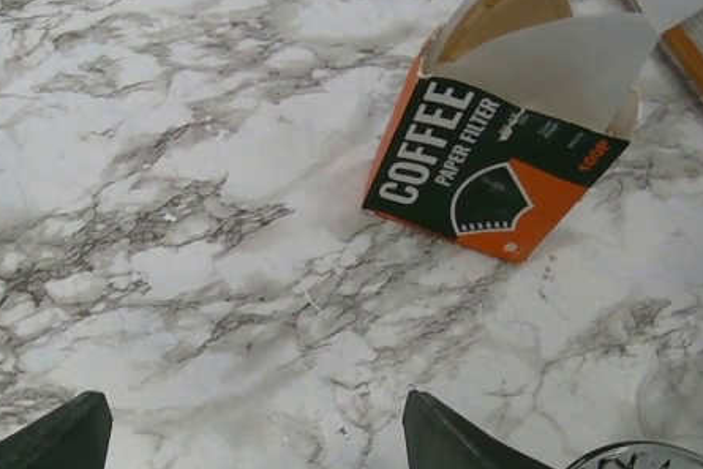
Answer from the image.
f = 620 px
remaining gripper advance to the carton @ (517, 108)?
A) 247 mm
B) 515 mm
A) 247 mm
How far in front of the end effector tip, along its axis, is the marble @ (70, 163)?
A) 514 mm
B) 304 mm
B) 304 mm
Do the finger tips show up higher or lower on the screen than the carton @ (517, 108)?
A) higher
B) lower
B) lower
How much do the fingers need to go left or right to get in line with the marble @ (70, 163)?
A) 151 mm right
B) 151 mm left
B) 151 mm left
